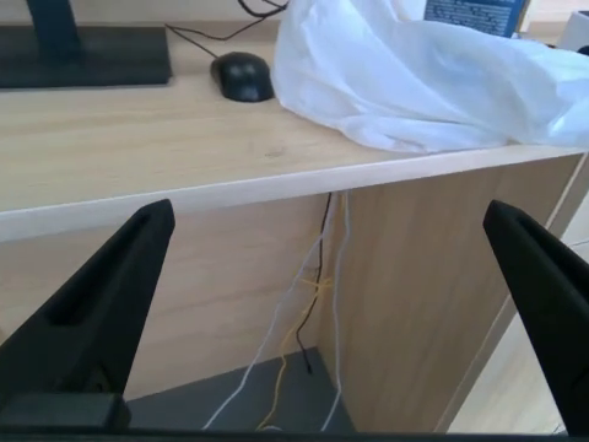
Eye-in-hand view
[request] Depth reading at point (216, 292)?
[reply] About 94.7 cm
[request] How far is point (264, 354) beyond point (426, 391) as seen from the camera?
[reply] About 41.2 cm
[request] For this image, is point (365, 403) less than 160 cm away from the camera?
[reply] Yes
[request] What is the direct line distance between point (144, 184) and point (264, 354)?
[reply] About 99.5 cm
[request] Work out whether point (226, 263) or point (144, 184) is the more distant one.
[reply] Point (226, 263)
